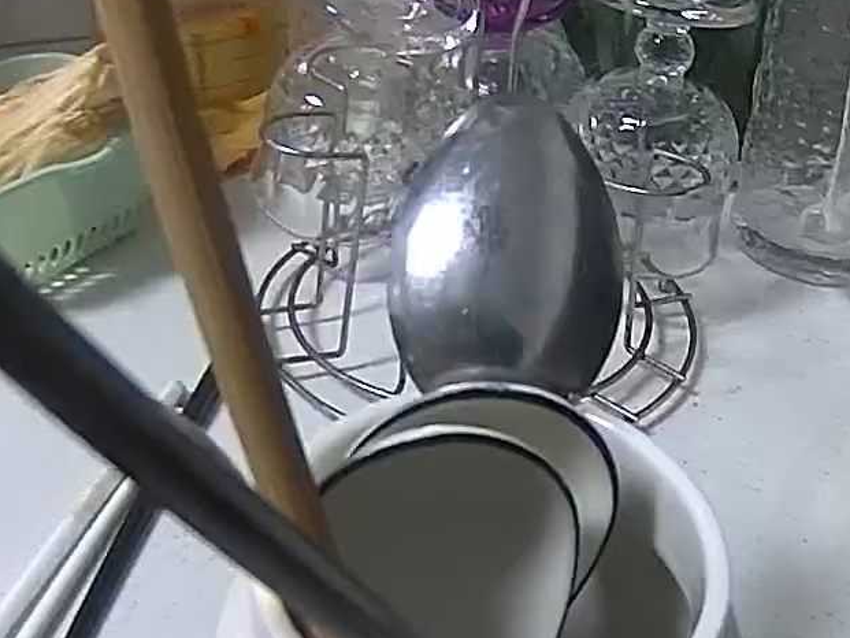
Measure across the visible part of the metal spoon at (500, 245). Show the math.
Actual span ≈ 3.5 cm
Endpoints: (394, 242), (619, 250)
Span in pixels = √((619 − 394)² + (250 − 242)²) = 225 px
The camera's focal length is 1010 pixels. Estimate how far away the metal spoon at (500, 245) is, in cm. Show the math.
Depth = focal length × actual span / span in pixels = 1010 × 3.5 / 225 = 15.7 cm
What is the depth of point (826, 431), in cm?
35.4
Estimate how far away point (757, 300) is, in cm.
41.2
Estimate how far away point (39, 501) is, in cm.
31.2
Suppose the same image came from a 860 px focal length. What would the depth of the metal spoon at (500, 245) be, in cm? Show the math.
Depth = focal length × actual span / span in pixels = 860 × 3.5 / 225 = 13.4 cm
